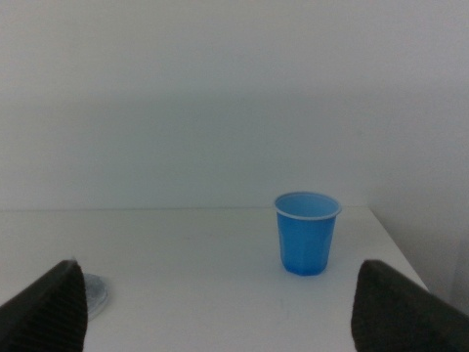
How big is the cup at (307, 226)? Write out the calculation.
Physical size ≈ 9.1 cm
Edges: (307, 192), (307, 275)
Size in the image = 275 − 192 = 83 px
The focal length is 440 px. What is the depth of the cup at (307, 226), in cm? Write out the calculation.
Distance from the camera = focal length × physical size ÷ size in the image = 440 × 9.1 ÷ 83 = 48.2 cm
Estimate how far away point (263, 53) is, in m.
0.581
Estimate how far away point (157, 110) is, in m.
0.614
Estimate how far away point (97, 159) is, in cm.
64.3
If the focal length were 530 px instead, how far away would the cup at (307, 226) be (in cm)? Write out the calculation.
Distance from the camera = focal length × physical size ÷ size in the image = 530 × 9.1 ÷ 83 = 58.1 cm
